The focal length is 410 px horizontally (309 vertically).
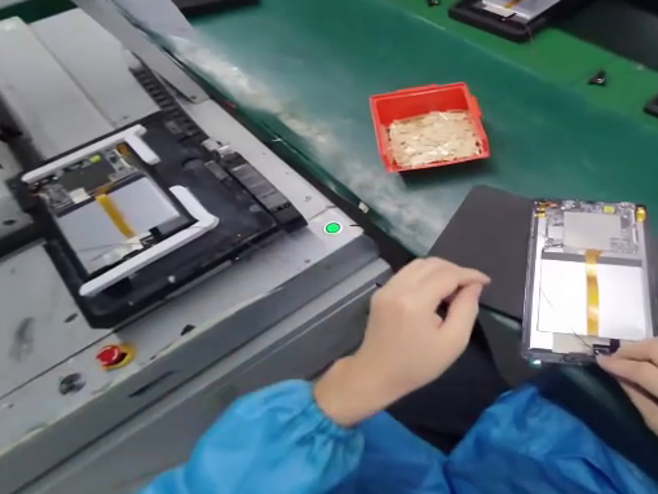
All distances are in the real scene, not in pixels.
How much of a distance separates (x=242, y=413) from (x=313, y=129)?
0.43 meters

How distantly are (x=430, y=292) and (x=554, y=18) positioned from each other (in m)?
0.61

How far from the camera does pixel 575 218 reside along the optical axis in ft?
1.25

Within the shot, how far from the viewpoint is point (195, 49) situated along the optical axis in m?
0.58

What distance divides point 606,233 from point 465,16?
52.7 centimetres

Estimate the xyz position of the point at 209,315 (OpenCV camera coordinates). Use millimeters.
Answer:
(-125, 99, 578)

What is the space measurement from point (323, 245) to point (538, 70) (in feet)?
1.45

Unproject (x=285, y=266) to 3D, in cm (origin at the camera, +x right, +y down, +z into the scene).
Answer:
(-4.8, 2.9, 56.9)

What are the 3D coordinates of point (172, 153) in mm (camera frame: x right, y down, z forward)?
(-193, -163, 598)

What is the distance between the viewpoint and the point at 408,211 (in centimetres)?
48.7

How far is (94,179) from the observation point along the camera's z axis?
1.976 ft

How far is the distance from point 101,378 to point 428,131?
51.2 centimetres

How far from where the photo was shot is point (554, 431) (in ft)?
1.66

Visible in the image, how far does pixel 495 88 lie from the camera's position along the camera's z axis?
498 mm

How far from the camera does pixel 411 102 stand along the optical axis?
1.572 ft

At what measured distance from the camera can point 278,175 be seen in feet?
2.06

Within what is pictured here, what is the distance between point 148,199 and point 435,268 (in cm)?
38.8

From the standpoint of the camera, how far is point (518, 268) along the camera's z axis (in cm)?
39.1
